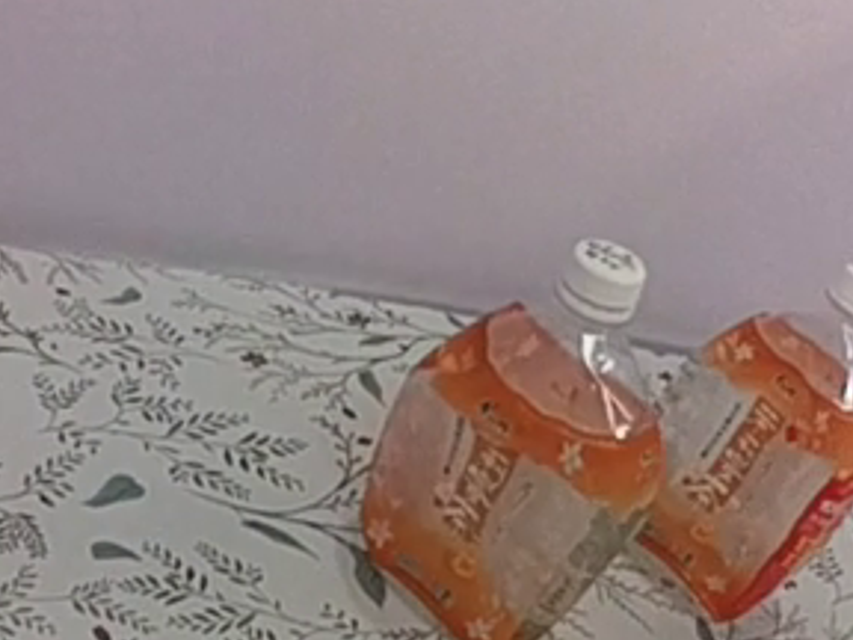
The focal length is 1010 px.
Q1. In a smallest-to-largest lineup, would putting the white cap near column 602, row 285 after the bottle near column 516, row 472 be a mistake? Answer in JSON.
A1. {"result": "yes"}

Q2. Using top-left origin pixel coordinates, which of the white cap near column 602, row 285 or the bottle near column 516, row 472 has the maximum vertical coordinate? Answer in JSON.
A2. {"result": "the bottle"}

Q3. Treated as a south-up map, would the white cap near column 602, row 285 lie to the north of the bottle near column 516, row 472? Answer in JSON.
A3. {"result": "no"}

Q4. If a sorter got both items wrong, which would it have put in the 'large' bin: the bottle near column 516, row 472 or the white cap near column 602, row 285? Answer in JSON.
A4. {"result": "the white cap"}

